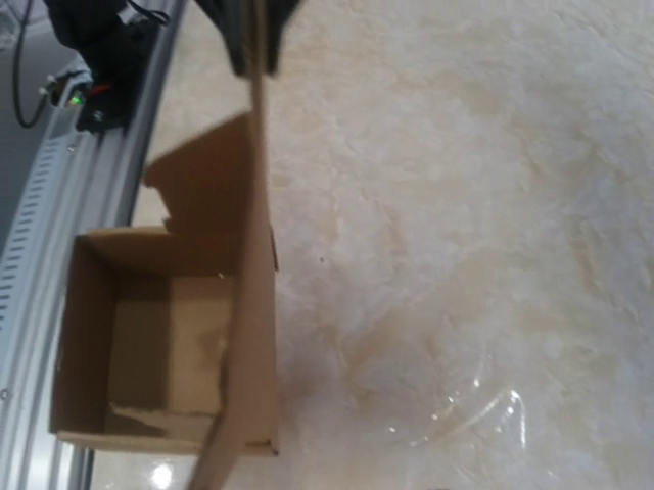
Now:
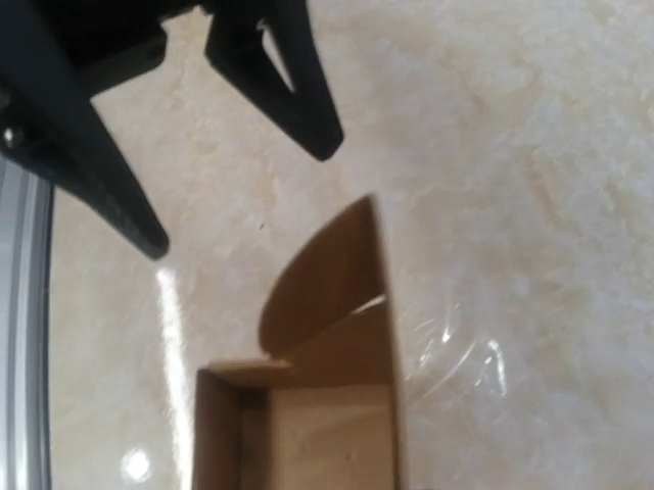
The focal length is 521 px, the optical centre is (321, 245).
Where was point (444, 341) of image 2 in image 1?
[473, 388]
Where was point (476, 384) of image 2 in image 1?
[497, 431]
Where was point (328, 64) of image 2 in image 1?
[401, 118]
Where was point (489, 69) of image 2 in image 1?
[551, 140]
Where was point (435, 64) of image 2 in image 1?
[501, 129]
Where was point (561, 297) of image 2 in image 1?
[589, 362]
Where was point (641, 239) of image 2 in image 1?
out of view
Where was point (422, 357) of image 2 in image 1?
[451, 399]
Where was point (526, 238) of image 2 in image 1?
[564, 302]
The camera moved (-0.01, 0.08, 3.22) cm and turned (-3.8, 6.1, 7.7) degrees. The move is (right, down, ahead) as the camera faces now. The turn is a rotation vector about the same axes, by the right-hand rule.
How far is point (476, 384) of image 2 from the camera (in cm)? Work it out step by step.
Match in image 1: (497, 431)
Lens distortion: too large to triangulate
Depth ≈ 30.0 cm
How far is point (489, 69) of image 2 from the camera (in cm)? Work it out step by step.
Match in image 1: (551, 140)
Lens distortion: too large to triangulate
Depth ≈ 40.4 cm
